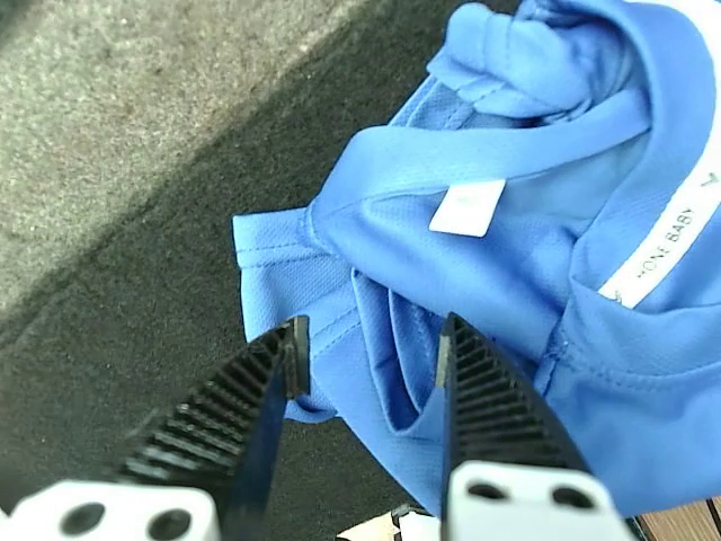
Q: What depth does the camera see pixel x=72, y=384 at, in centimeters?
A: Approx. 23 cm
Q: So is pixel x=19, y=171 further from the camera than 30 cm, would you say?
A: Nope
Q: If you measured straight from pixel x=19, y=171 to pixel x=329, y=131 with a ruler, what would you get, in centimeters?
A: Approx. 12 cm
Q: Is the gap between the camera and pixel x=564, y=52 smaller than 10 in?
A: Yep
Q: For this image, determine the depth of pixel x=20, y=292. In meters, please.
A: Approx. 0.21 m
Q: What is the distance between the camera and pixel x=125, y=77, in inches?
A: Approx. 7 in
